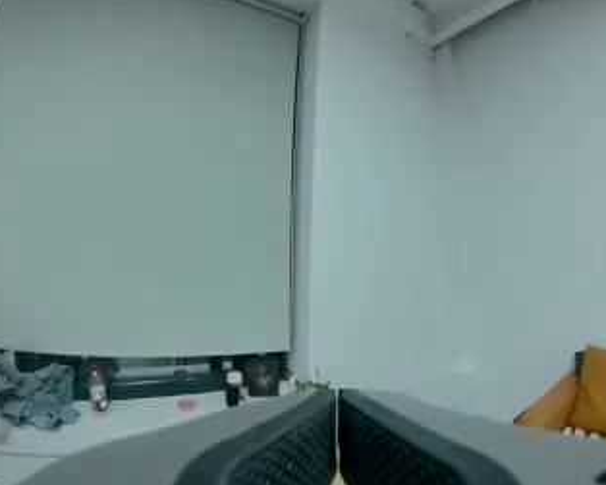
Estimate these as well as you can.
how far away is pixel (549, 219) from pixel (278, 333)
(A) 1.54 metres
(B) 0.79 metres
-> A
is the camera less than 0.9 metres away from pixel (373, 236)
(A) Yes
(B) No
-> B
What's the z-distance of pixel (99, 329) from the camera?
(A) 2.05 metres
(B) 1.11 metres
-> B
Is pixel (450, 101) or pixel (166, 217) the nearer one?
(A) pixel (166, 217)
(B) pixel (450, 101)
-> A
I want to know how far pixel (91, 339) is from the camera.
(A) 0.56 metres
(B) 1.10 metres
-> B
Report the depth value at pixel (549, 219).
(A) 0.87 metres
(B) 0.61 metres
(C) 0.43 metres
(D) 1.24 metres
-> D
